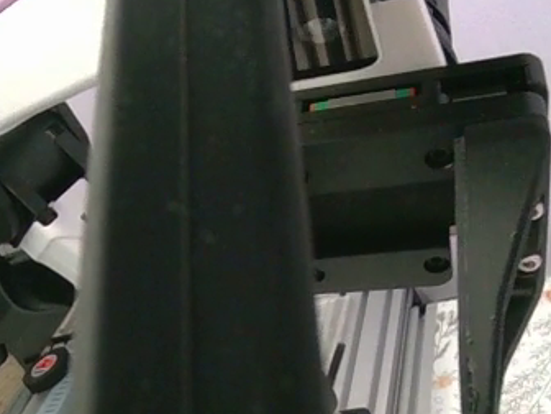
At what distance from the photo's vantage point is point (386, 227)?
0.719 ft

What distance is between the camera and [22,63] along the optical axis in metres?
0.381

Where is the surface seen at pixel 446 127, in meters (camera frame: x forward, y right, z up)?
(0.188, 0.043, 0.020)

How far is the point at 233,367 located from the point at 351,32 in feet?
0.426

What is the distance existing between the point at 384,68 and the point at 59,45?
0.731ft

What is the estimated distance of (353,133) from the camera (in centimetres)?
19.4

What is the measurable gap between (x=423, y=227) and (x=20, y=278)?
1644 mm

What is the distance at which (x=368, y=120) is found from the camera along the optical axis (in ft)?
0.643

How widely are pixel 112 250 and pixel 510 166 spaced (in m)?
0.140

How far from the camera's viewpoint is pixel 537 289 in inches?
8.12

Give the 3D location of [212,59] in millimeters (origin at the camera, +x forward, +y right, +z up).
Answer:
(67, -6, 13)

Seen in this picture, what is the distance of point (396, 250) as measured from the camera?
22.3 cm

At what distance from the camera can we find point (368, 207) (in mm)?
215

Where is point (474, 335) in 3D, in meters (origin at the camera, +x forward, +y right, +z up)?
(0.163, 0.045, -0.030)

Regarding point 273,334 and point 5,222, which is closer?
point 273,334

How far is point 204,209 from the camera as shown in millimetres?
58

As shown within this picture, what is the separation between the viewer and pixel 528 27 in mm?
647

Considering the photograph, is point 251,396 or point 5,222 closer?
point 251,396

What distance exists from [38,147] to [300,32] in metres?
0.337

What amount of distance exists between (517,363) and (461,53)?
281 mm
